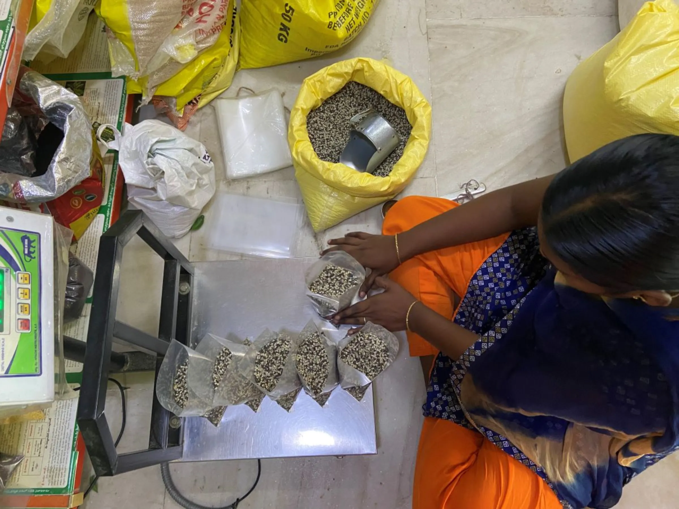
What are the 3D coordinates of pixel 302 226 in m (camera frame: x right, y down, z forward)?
(-0.10, -0.08, 1.26)

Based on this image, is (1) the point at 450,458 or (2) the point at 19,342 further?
(1) the point at 450,458

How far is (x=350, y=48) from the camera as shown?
4.52ft

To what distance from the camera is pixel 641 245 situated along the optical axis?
1.38ft

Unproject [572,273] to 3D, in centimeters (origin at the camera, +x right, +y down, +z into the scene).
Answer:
(27, 2, 52)

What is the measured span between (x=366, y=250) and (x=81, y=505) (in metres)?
0.97

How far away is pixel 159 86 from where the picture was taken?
46.0 inches

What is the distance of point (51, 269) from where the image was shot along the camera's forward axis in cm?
73

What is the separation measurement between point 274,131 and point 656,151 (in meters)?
1.03

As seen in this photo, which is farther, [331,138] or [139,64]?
[331,138]

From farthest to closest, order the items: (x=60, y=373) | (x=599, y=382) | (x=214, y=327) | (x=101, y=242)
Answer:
1. (x=214, y=327)
2. (x=60, y=373)
3. (x=101, y=242)
4. (x=599, y=382)

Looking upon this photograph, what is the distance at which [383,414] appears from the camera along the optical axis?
1.15 meters

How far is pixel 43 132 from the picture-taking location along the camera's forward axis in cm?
108

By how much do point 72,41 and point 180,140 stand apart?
1.06ft

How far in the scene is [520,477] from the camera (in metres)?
0.79

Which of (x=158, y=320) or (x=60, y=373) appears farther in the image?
(x=158, y=320)

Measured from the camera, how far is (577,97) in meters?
1.17

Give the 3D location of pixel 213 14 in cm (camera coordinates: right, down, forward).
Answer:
(-31, -59, 109)

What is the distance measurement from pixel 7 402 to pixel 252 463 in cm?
64

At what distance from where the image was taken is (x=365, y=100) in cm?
124

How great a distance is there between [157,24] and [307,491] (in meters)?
1.16

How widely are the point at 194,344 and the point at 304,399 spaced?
10.9 inches

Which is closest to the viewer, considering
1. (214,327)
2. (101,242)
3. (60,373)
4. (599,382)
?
(599,382)
